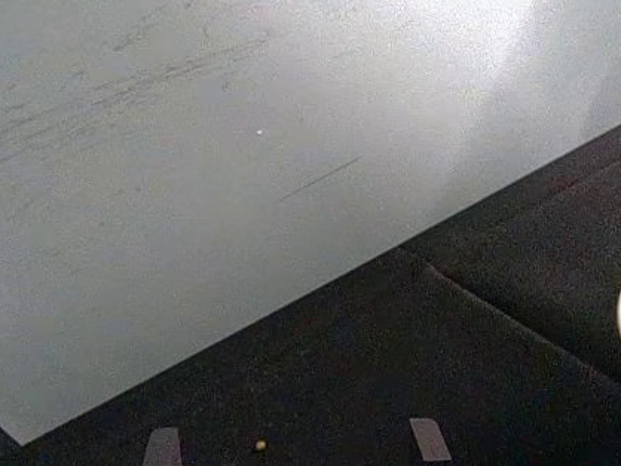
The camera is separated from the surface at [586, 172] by 46.1 cm.
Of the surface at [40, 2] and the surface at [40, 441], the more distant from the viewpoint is the surface at [40, 2].
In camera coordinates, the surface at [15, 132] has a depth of 60.0 cm.
